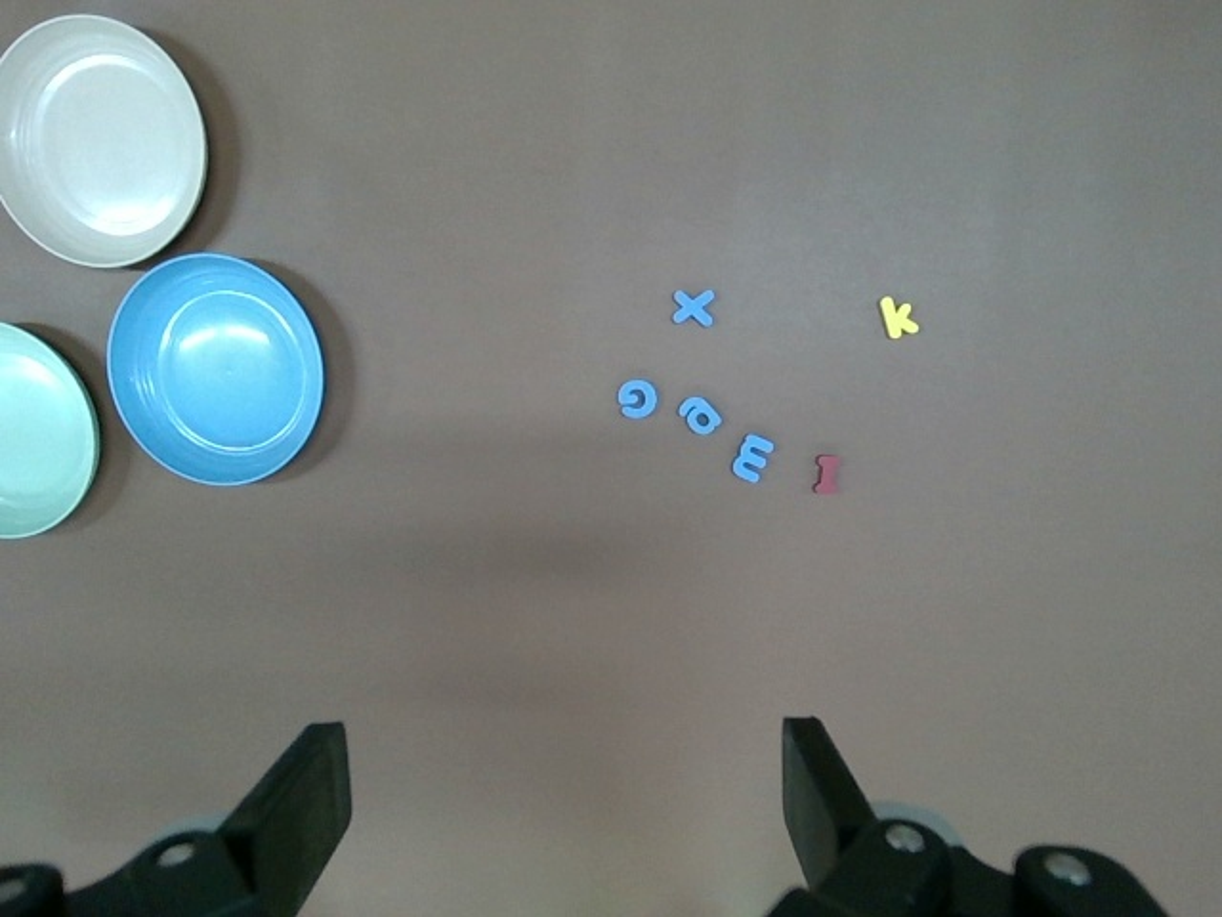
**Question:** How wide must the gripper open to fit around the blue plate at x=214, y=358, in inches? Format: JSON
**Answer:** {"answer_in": 7.6}

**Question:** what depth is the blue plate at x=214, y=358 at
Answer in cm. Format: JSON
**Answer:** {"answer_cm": 64.6}

